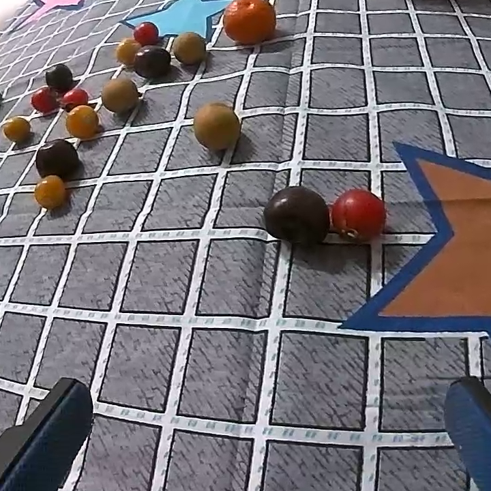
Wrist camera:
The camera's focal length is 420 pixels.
Would a stick that only spans the distance from the camera to the dark plum be long enough to touch the blue star from the camera?

no

For a person standing opposite the camera and facing it, which side of the blue star is the dark plum on from their point of view, right or left?

left

Working left-to-right across the frame, which of the blue star and the red tomato located at column 357, row 215 gets handled last, the red tomato located at column 357, row 215 or the blue star?

the red tomato

Moving sideways, through which edge could the red tomato located at column 357, row 215 leave the frame after the shorter trip: right or left?

right

Applying a synthetic depth-of-field filter focused right near the lens, which would lose less detail, the red tomato located at column 357, row 215 or the blue star?

the red tomato

If you convert top-origin pixel y to y-up coordinates using y' = height - y, which has the larger y', the blue star or the red tomato located at column 357, row 215?

the blue star

